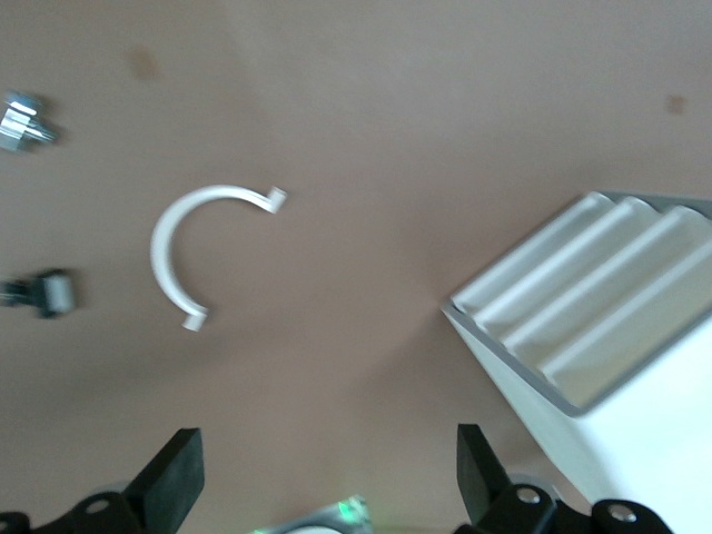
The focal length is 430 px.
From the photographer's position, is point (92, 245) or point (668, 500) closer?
point (668, 500)

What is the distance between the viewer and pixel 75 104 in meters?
0.447

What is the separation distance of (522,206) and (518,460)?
0.423 metres

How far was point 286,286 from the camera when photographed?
1.800 feet

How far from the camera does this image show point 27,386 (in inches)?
20.06

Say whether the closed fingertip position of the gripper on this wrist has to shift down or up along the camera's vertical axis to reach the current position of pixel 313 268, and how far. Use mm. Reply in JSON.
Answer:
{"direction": "up", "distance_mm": 66}

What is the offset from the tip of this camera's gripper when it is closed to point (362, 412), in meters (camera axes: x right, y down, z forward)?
(0.014, 0.140, 0.457)

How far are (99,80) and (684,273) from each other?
0.612 meters

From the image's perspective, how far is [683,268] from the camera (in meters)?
0.401

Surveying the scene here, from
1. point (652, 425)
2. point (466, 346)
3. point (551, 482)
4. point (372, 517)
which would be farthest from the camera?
point (551, 482)

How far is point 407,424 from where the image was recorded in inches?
25.38

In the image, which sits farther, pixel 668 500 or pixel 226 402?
pixel 226 402

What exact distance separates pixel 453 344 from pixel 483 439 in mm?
502

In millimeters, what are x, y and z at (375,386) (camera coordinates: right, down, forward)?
(23, 164, 615)

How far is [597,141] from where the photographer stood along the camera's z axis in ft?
1.938

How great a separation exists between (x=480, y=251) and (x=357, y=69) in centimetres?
28.5

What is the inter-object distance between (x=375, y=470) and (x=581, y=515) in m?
0.601

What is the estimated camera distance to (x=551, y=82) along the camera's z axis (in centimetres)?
55.5

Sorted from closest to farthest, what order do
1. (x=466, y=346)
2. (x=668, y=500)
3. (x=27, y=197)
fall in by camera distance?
(x=668, y=500) < (x=27, y=197) < (x=466, y=346)

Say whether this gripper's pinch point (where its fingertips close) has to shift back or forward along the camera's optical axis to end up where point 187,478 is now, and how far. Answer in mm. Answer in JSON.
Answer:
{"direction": "back", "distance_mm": 28}

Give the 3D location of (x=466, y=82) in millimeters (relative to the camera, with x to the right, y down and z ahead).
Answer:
(133, -234, 532)

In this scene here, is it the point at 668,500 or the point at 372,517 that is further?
the point at 372,517

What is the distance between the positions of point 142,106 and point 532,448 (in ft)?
2.450

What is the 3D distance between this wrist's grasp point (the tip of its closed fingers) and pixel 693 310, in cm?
34.8

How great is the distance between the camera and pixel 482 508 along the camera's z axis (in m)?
0.119

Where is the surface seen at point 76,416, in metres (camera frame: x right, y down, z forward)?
(-0.353, 0.180, 0.532)

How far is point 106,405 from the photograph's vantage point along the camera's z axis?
53.7 centimetres
